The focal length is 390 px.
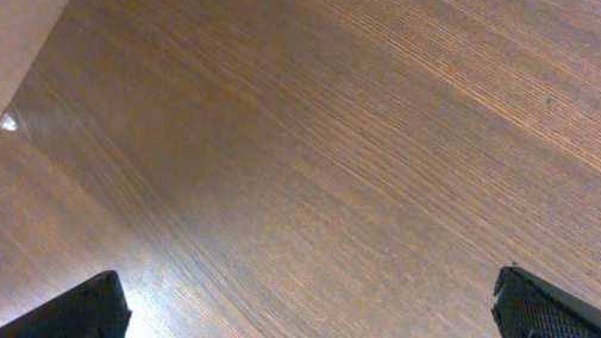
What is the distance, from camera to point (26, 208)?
438 millimetres

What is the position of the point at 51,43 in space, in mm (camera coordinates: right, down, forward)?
(-287, -145, 448)

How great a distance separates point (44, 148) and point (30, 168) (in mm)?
29

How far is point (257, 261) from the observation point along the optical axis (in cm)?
35.7

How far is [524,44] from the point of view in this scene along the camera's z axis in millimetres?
304

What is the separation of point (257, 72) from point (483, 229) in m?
0.244

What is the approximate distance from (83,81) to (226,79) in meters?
0.174

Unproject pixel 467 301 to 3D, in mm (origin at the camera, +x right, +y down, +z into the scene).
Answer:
(132, 105, 304)

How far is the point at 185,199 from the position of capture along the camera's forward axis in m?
0.382

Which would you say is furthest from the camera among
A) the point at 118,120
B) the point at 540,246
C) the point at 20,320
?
the point at 118,120

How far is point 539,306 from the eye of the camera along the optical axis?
3.03 inches

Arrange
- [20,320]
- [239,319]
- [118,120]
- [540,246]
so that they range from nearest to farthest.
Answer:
[20,320], [540,246], [239,319], [118,120]

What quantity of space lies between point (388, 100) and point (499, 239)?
0.474 feet

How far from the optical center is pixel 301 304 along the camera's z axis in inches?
13.47

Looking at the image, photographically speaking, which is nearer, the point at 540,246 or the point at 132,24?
the point at 540,246

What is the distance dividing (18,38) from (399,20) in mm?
408

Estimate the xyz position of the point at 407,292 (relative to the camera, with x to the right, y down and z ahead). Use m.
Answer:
(0.088, 0.101, 0.318)

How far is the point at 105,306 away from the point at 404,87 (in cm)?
29.4

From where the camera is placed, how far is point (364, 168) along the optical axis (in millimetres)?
335

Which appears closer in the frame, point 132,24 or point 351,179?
point 351,179

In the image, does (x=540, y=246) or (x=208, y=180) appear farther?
(x=208, y=180)

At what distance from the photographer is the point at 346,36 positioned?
348mm

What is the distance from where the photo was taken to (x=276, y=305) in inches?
13.72
